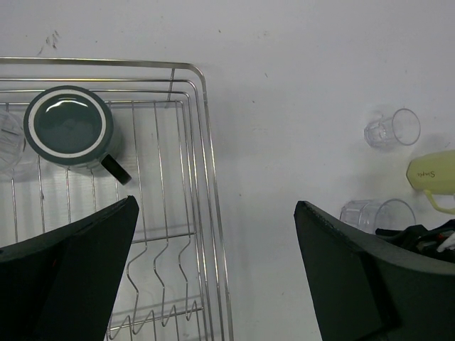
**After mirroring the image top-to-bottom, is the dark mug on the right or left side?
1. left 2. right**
1. left

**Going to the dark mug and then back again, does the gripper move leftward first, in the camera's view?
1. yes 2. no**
1. yes

